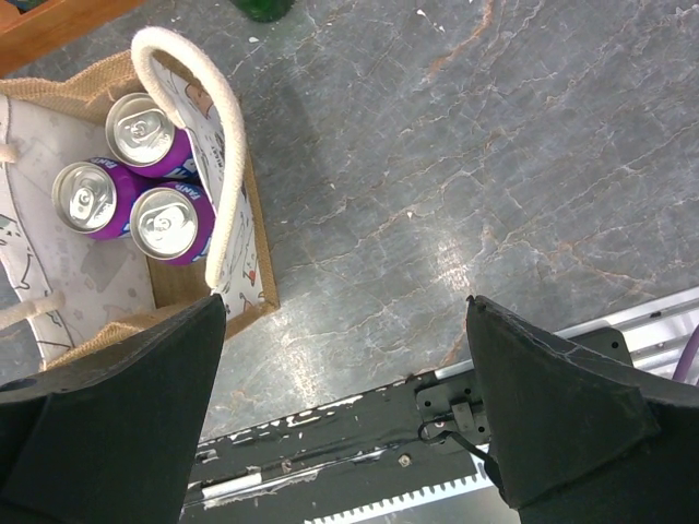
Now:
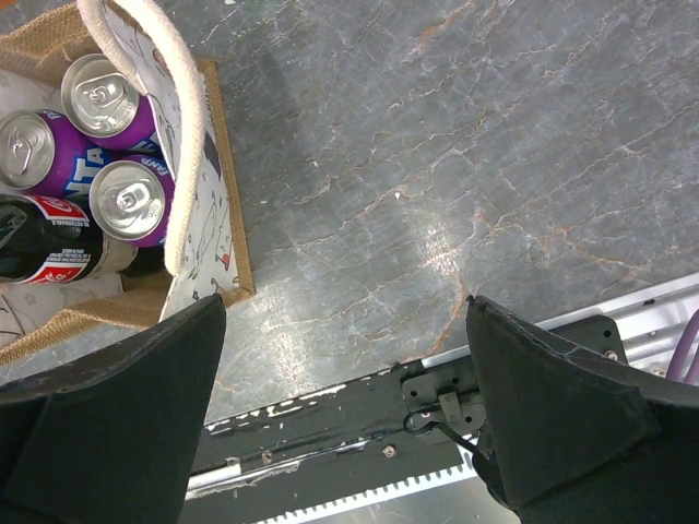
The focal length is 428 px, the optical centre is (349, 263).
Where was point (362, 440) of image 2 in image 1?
[378, 449]
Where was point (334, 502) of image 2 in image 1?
[352, 511]
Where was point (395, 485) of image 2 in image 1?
[411, 494]
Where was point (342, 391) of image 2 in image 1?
[358, 401]
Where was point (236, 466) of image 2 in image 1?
[257, 475]
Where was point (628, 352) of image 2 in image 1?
[636, 363]
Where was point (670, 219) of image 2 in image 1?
[672, 234]
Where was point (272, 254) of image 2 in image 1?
[292, 271]
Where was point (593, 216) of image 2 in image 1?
[597, 232]
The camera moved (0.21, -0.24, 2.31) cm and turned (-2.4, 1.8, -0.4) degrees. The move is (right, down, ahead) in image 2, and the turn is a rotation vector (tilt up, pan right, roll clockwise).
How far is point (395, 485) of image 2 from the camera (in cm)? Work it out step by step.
Same point in image 1: (411, 494)
Lens distortion: small
With the camera's turn undone = (411, 494) rotated by (2.4, -1.8, 0.4) degrees = (395, 471)
Parallax in y = 471 − 485 = -14 px
Pixels from centre = 471 − 263 = 208 px
Depth = (focal length × move down − pixels from centre × move ahead) / parallax = (428 × (-0.24) − 208 × 2.31) / (-14) = (-102.72 − 480.48) / (-14) = -583.2 / (-14) = 41.7 cm
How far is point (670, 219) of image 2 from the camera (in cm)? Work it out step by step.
Same point in image 1: (672, 234)
Lens distortion: small
With the camera's turn undone = (672, 234) rotated by (2.4, -1.8, 0.4) degrees = (653, 219)
Parallax in x = 653 − 670 = -17 px
Pixels from centre = 653 − 349 = 304 px
Depth = (focal length × move right − pixels from centre × move ahead) / parallax = (428 × 0.21 − 304 × 2.31) / (-17) = (89.88 − 702.24) / (-17) = -612.36 / (-17) = 36.0 cm
